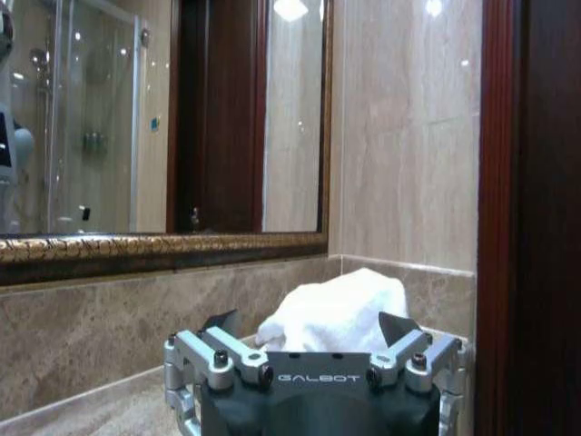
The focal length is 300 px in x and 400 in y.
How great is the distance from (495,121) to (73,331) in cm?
83.9

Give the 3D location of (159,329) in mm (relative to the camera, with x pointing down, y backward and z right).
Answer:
(134, -483, -223)

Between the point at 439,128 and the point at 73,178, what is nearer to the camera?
the point at 439,128

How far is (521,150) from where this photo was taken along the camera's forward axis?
2.213 ft

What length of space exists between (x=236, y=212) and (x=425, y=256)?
0.746m

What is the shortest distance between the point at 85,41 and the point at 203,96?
1.856ft

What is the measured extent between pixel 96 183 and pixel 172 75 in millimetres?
553

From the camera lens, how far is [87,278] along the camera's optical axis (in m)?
0.412

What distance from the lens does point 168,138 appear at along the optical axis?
1491 millimetres

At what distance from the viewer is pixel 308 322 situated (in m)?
0.482

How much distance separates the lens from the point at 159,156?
1.620m

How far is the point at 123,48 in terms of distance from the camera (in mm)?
1787

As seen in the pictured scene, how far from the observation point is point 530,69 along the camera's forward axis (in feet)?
2.321

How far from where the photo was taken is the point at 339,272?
2.909 ft

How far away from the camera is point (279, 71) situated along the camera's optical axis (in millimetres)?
1092

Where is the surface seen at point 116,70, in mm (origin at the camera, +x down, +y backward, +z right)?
(-638, -1660, -1010)

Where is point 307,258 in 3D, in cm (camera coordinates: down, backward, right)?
(7.4, -78.3, 3.2)

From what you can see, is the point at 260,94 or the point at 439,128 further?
the point at 260,94

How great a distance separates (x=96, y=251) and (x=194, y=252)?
0.501 ft

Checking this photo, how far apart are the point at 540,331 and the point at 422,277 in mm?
268

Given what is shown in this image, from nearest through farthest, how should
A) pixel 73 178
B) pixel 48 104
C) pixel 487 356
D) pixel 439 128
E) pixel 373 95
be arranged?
1. pixel 487 356
2. pixel 439 128
3. pixel 373 95
4. pixel 48 104
5. pixel 73 178

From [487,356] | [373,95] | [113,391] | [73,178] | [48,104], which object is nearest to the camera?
[113,391]

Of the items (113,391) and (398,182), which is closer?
(113,391)
